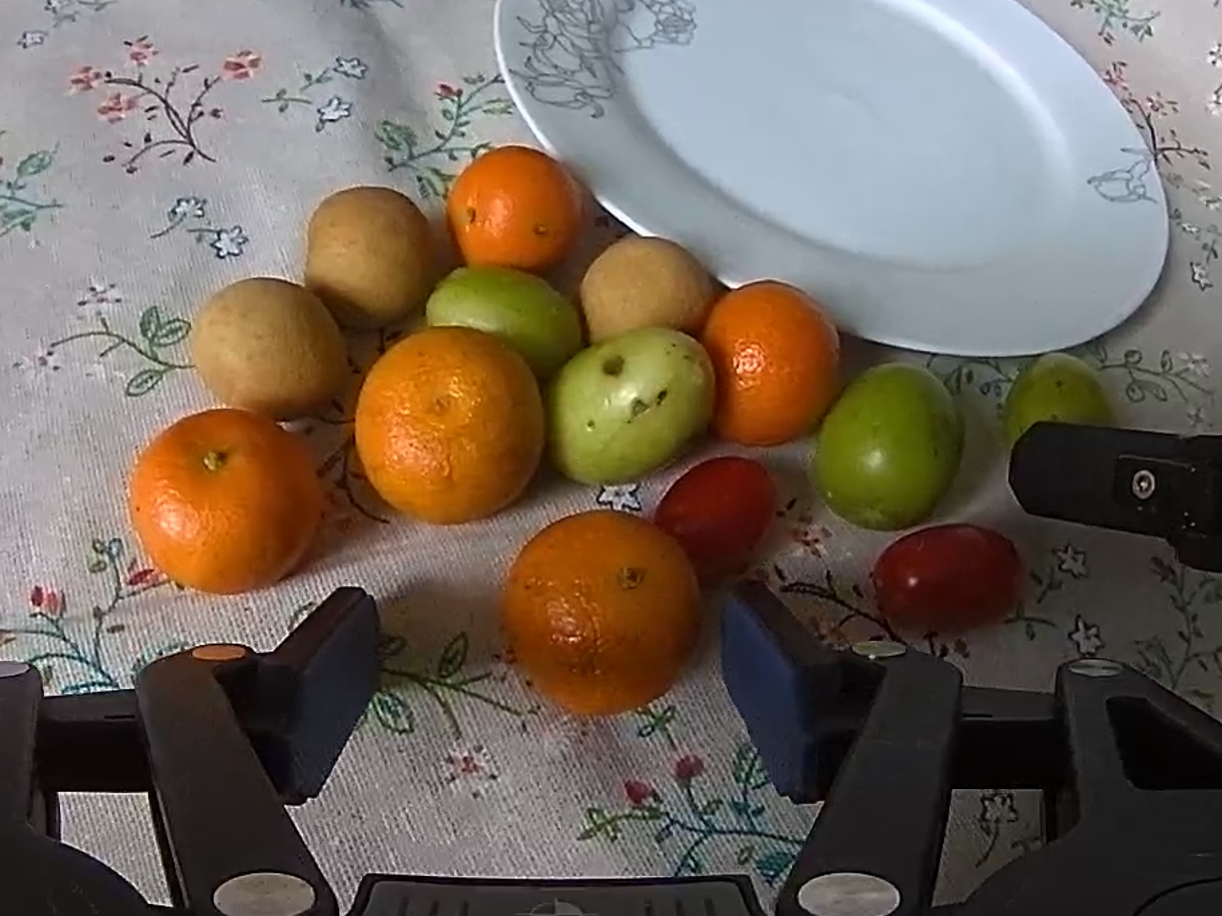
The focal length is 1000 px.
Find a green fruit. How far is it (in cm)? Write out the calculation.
Position in the image: (894, 430)
Opposite edges: (841, 516), (937, 381)
Size in pixels = sqrt((937 - 841)^2 + (516 - 381)^2) = 166 px
Actual size ≈ 3.3 cm
Depth = focal length * actual size / size in pixels = 1000 * 3.3 / 166 = 19.9 cm
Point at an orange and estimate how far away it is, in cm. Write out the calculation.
Position in the image: (605, 610)
Opposite edges: (602, 510), (602, 715)
Size in pixels = 715 - 510 = 205 px
Actual size ≈ 3.3 cm
Depth = focal length * actual size / size in pixels = 1000 * 3.3 / 205 = 16.1 cm
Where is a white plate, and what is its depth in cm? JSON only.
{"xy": [805, 98], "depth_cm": 27.7}
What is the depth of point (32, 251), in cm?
21.0
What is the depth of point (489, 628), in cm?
17.2
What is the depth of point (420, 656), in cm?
16.7
